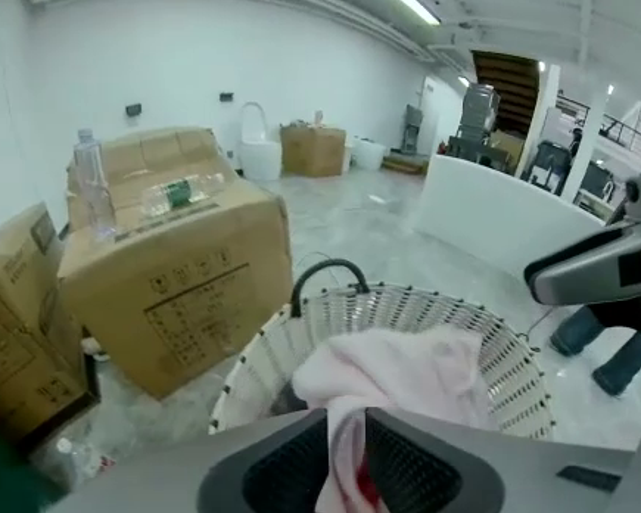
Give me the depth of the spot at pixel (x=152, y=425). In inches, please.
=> 16.7
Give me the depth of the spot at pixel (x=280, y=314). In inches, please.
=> 11.2
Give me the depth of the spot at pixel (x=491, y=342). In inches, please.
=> 10.8
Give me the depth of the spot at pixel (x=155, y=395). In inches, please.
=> 18.5
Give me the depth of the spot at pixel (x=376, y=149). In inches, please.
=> 147.6
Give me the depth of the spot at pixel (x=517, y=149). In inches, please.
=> 105.7
